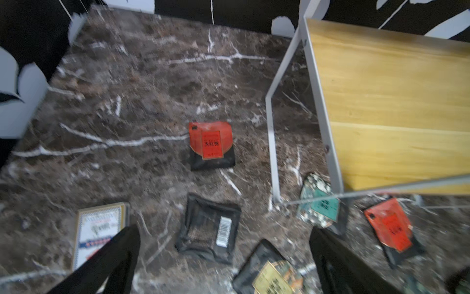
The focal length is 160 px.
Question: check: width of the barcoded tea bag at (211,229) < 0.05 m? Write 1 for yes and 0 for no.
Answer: 0

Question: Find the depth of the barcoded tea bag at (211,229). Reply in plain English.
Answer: Looking through the camera, the barcoded tea bag at (211,229) is about 251 mm away.

